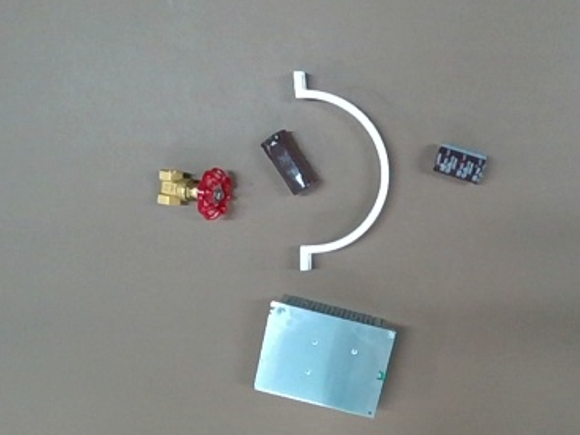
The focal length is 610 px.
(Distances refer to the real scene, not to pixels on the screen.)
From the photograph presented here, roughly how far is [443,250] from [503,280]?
7.1cm

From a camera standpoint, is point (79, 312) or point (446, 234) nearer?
point (446, 234)

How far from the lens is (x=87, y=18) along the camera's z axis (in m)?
0.662

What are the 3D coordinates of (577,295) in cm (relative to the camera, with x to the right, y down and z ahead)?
(30.0, 8.0, 60.3)

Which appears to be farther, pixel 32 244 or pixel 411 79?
pixel 32 244

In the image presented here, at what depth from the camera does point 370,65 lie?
0.617m

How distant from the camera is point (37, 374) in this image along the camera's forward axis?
0.718m

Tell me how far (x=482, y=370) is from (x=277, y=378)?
219 mm

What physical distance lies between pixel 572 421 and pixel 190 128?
0.513m

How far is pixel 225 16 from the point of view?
63.7 cm

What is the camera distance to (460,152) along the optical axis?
0.588 m

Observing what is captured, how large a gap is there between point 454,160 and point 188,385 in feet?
1.240

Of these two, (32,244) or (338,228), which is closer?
(338,228)

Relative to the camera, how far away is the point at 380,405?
653mm

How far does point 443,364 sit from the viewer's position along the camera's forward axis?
63.6 cm

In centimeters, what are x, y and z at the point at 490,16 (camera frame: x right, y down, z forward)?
(19.6, -19.6, 59.1)

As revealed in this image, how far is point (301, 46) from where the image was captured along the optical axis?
0.627 metres

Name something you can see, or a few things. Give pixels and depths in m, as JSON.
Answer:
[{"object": "electrolytic capacitor", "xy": [288, 163], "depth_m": 0.625}, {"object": "white curved bracket", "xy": [383, 174], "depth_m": 0.609}, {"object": "red-handled valve", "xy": [201, 190], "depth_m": 0.619}]
